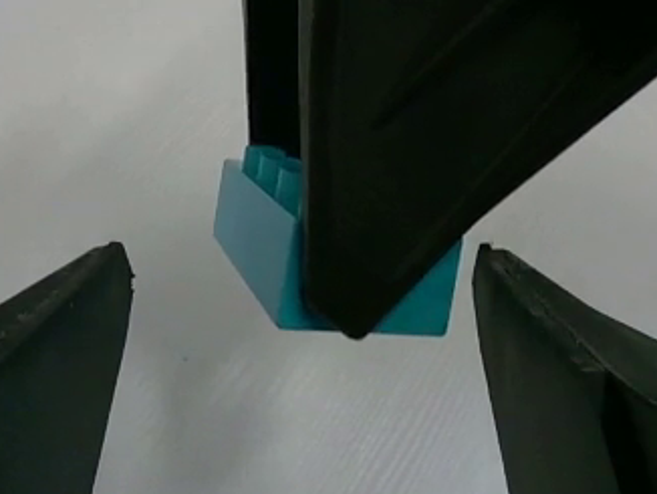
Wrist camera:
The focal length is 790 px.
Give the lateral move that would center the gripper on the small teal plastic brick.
Just about 0.8 centimeters to the left.
